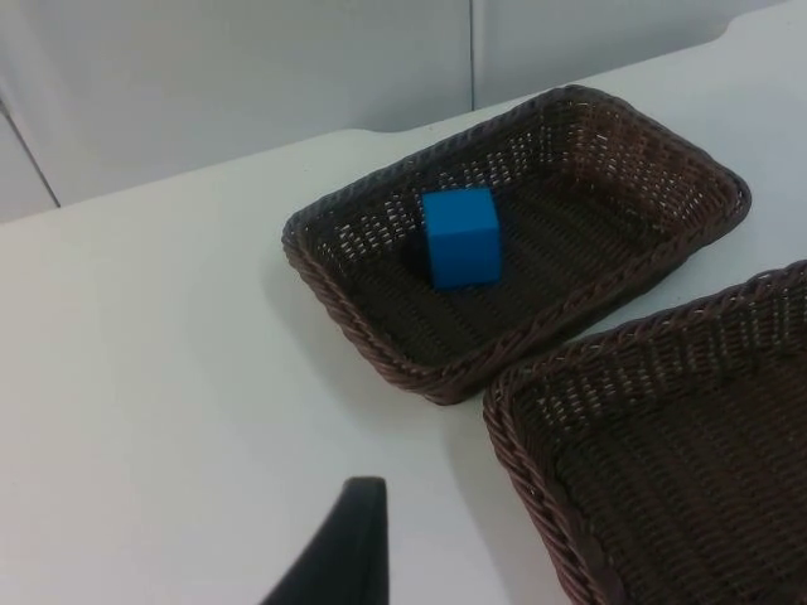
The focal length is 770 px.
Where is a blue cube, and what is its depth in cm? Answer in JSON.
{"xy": [460, 217], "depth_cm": 53.4}
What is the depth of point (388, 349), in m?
0.459
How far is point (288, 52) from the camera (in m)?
0.654
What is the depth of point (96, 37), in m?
0.590
